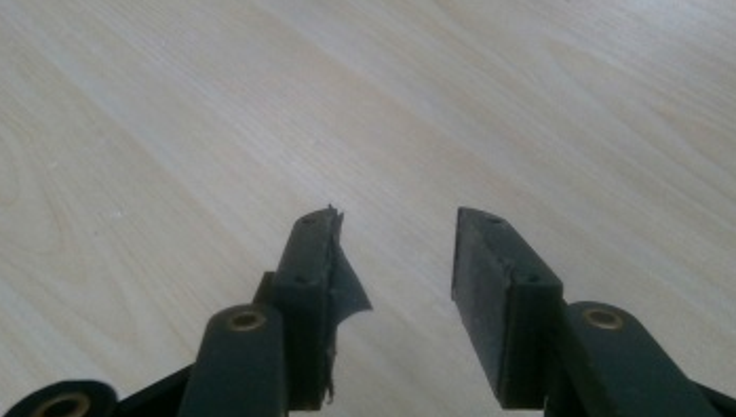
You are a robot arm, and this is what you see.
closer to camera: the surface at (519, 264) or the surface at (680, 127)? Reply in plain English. The surface at (519, 264) is nearer the lens.
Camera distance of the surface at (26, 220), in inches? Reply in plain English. Estimated at 6.5 inches.
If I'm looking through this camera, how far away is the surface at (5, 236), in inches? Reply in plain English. 6.3 inches from the camera.
